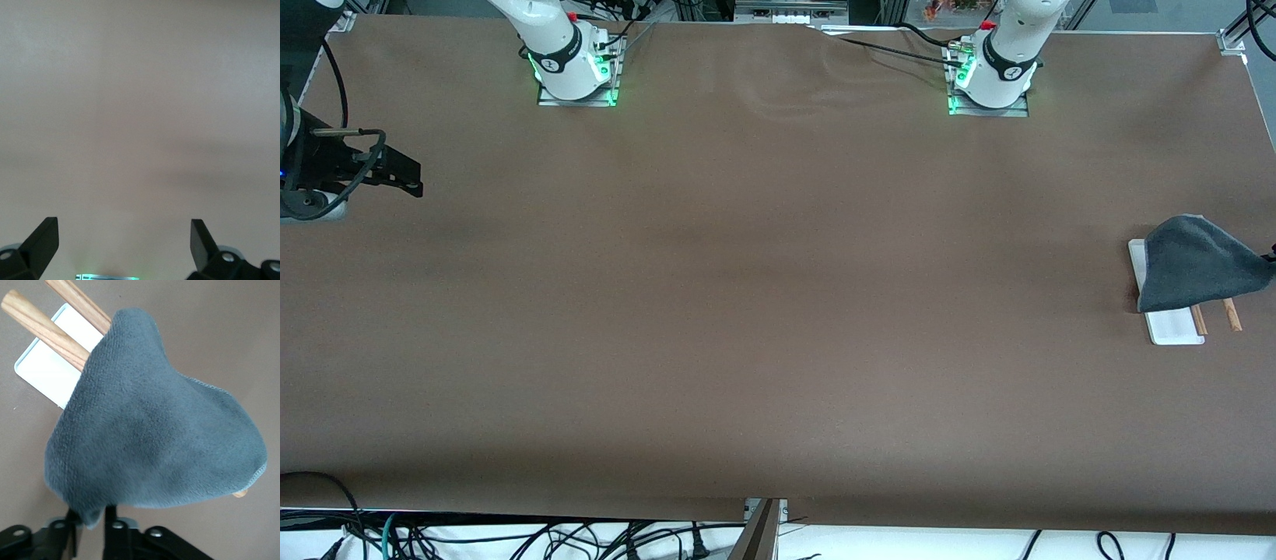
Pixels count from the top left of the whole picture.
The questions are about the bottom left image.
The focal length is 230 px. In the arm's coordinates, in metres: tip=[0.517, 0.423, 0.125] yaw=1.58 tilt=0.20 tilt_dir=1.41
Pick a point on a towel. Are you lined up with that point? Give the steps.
Towel: at (154, 431)
Where the gripper would land: (81, 460)
Offset right in the image ≈ 0.033 m
Offset up in the image ≈ 0.059 m
Image right, in the arm's axes = (cos(yaw), sin(yaw)) = (cos(1.58), sin(1.58)) = (-0.009, 1.000)
Image up, in the arm's axes = (-sin(yaw), cos(yaw)) = (-1.000, -0.009)
Move = offset right * image right + offset up * image up = 0.033 * (-0.009, 1.000) + 0.059 * (-1.000, -0.009) = (-0.059, 0.032) m
Goal = tip + move = (0.517, 0.423) + (-0.059, 0.032) = (0.458, 0.455) m
Distance to move = sqrt((-0.059)^2 + 0.032^2) = 0.067 m
Lined up (within 0.02 m)? 0.067 >= 0.02, so no
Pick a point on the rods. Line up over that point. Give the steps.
Rods: at (42, 327)
Where the gripper would land: (81, 460)
Offset right in the image ≈ -0.031 m
Offset up in the image ≈ 0.124 m
Image right, in the arm's axes = (cos(yaw), sin(yaw)) = (cos(1.58), sin(1.58)) = (-0.009, 1.000)
Image up, in the arm's axes = (-sin(yaw), cos(yaw)) = (-1.000, -0.009)
Move = offset right * image right + offset up * image up = -0.031 * (-0.009, 1.000) + 0.124 * (-1.000, -0.009) = (-0.124, -0.032) m
Goal = tip + move = (0.517, 0.423) + (-0.124, -0.032) = (0.393, 0.391) m
Distance to move = sqrt((-0.124)^2 + (-0.032)^2) = 0.128 m
Already lined up (within 0.02 m)? 0.128 >= 0.02, so no
